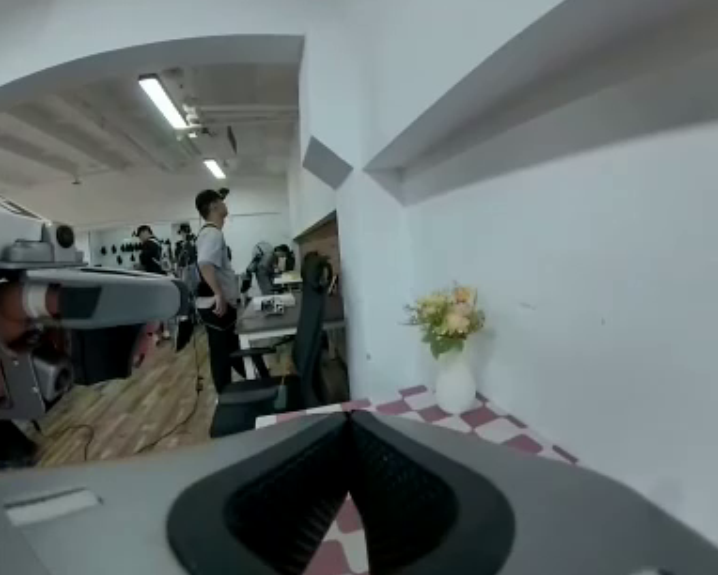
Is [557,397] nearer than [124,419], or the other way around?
[557,397]

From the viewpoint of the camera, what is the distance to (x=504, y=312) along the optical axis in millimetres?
633

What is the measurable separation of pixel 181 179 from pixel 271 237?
220.9cm

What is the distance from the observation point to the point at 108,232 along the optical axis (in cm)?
454.7

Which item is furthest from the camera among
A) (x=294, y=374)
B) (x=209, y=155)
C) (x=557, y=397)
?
(x=209, y=155)

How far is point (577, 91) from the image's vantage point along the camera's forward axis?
0.351 metres

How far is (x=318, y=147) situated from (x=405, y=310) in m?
0.736

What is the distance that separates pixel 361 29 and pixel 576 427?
4.371 feet

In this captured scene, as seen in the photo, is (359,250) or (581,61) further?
(359,250)

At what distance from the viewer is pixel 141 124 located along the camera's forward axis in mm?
3429

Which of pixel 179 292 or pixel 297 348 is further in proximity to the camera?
pixel 297 348

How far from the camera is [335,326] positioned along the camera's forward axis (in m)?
1.815

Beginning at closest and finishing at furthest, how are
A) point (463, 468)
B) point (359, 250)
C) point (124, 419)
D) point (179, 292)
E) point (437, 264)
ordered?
point (463, 468), point (179, 292), point (437, 264), point (359, 250), point (124, 419)

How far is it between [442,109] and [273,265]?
16.395ft

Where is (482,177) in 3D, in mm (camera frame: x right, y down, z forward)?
(307, -272, 643)

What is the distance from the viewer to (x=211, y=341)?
1.931 metres

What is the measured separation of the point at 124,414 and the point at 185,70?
3.341 metres

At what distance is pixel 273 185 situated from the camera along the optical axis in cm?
520.7

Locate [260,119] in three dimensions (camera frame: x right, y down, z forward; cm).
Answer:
(-119.2, -202.4, 299.6)

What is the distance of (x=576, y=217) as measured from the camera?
42.1 cm

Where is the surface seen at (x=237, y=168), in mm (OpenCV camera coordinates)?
(-2312, -2265, 4893)

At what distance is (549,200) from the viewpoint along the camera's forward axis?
0.470 metres

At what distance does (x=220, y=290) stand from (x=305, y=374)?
103.8 cm
